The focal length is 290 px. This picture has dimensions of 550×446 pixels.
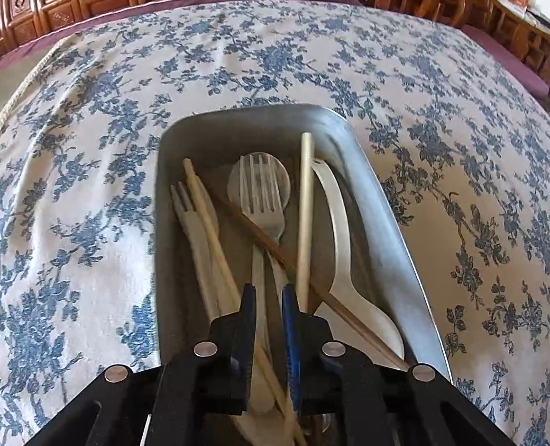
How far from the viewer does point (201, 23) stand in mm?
390

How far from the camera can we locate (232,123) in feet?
0.613

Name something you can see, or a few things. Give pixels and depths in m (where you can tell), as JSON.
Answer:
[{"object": "white spoon", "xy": [341, 239], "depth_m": 0.172}, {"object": "blue-flowered cloth", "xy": [80, 135], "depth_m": 0.243}, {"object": "metal tray", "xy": [389, 239], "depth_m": 0.147}, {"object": "clear fork", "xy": [259, 192]}, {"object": "dark chopstick", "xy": [270, 246], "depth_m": 0.174}]

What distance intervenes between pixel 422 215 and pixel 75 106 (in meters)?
0.384

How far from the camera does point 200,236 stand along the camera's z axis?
167mm

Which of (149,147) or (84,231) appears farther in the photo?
(149,147)

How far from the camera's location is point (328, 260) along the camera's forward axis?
0.179 meters

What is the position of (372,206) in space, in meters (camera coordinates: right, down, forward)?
(0.056, -0.010, 0.162)

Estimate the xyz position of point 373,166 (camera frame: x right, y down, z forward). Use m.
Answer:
(0.083, -0.047, 0.233)

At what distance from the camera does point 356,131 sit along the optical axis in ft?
0.838

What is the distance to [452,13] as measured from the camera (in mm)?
597

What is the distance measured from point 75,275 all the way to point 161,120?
0.163 m

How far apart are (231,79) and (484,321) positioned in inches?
13.01

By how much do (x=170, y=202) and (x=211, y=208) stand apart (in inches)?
1.15

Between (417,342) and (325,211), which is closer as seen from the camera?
(417,342)

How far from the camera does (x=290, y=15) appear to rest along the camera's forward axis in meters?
0.420

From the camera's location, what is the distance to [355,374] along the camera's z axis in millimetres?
66

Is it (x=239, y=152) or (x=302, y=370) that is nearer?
(x=302, y=370)
